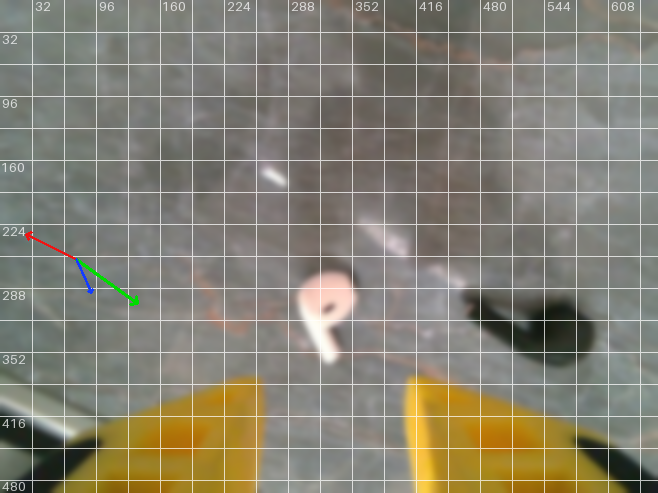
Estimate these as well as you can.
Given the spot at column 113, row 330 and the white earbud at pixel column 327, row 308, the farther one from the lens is the spot at column 113, row 330.
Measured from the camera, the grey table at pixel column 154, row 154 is 108 millimetres away.
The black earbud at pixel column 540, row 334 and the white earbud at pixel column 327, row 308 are 57 millimetres apart.
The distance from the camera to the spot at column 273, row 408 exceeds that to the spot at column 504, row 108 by 64 millimetres.
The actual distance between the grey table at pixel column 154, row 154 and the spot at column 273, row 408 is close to 101 millimetres.
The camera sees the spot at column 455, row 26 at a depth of 82 millimetres.
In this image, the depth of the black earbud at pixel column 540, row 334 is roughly 107 millimetres.
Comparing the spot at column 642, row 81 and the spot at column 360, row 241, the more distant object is the spot at column 360, row 241.
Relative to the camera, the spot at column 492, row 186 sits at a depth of 97 millimetres.
